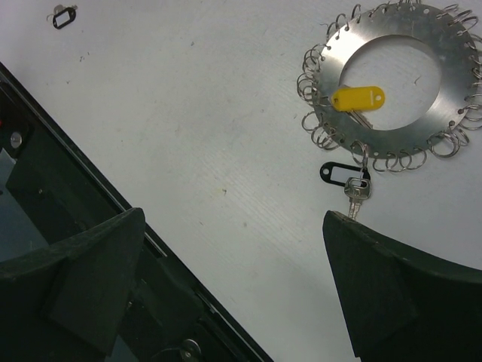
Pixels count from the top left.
### Given the location of the yellow key located at (358, 98), what camera-frame translation (left/right, up/down, forward/back) would bring the black key located at (343, 172) to it?
1. 1 centimeter right, then 7 centimeters down, then 1 centimeter back
2. 1 centimeter right, then 7 centimeters up, then 1 centimeter back
2. 1 centimeter right, then 7 centimeters up, then 1 centimeter back

### Is the yellow key located at (358, 98) more than 1 centimeter wide from edge to edge?
1. Yes
2. No
1. Yes

